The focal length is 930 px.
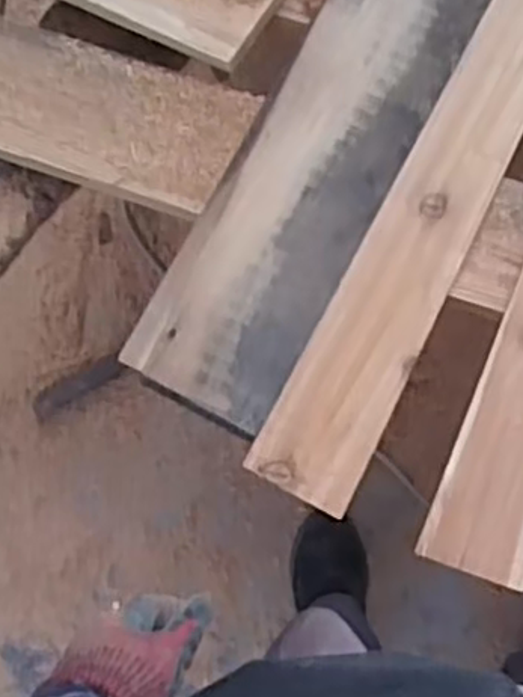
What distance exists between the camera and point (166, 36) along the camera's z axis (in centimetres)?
93.3

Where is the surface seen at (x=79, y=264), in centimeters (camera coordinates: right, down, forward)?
(-28.1, -13.0, 149.1)

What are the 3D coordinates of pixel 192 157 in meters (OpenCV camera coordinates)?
(-0.066, -0.186, 0.924)

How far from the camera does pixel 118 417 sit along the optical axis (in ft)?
4.81

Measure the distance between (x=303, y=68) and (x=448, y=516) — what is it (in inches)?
17.58

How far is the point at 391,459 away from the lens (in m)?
1.40

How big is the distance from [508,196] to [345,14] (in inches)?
9.35

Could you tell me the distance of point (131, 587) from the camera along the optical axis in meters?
1.44

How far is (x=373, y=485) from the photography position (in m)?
1.39

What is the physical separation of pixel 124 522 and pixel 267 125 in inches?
29.81

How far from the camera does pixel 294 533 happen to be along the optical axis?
142.0cm

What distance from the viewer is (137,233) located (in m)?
1.47

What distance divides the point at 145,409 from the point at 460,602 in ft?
1.83

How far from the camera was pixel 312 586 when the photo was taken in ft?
4.44

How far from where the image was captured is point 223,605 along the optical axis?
4.665ft

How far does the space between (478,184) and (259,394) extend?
28.5cm

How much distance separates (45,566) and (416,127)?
93.5 centimetres

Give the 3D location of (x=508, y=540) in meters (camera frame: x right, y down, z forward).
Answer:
(0.223, 0.173, 0.824)
